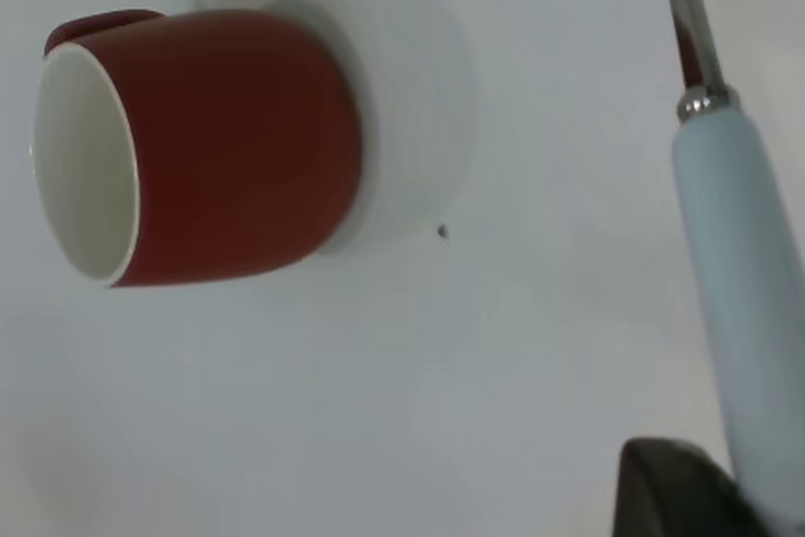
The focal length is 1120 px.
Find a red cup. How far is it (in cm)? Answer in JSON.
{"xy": [197, 149], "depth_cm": 34.1}
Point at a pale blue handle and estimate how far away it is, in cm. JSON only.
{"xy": [802, 467], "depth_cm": 10.5}
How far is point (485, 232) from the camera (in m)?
0.345
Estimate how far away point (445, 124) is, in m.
0.351
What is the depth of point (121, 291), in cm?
55.5
